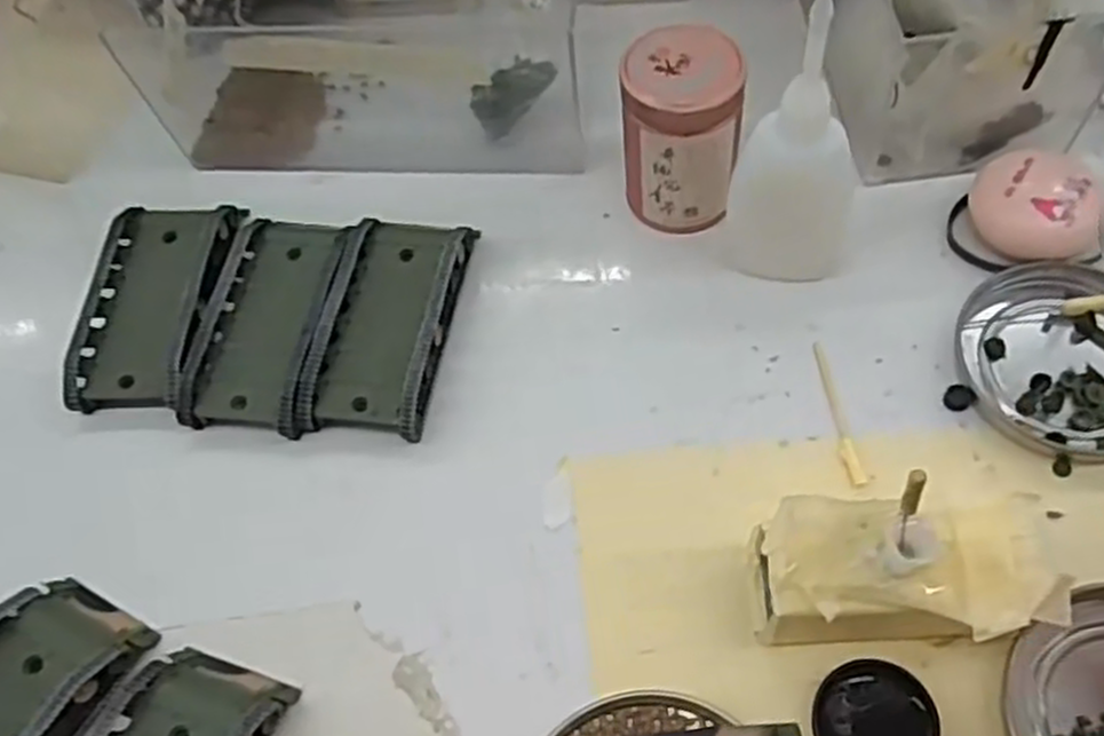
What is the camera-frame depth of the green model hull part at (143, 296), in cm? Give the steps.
Opposite edges: (182, 211), (104, 409)
Physical span parallel to the image plane ≈ 8.2 cm
Apparent span = √((182 - 104)² + (409 - 211)²) = 213 px
Focal length ≈ 900 px
Distance = focal length × physical span / apparent span = 900 × 8.2 / 213 = 34.6 cm
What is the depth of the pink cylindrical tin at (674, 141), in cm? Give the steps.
Opposite edges: (684, 23), (684, 234)
Physical span parallel to the image plane ≈ 8.1 cm
Apparent span = 234 - 23 = 211 px
Distance = focal length × physical span / apparent span = 900 × 8.1 / 211 = 34.5 cm
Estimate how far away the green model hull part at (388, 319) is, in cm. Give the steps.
Opposite edges: (414, 224), (356, 426)
Physical span parallel to the image plane ≈ 7.9 cm
Apparent span = √((414 - 356)² + (426 - 224)²) = 210 px
Distance = focal length × physical span / apparent span = 900 × 7.9 / 210 = 33.9 cm
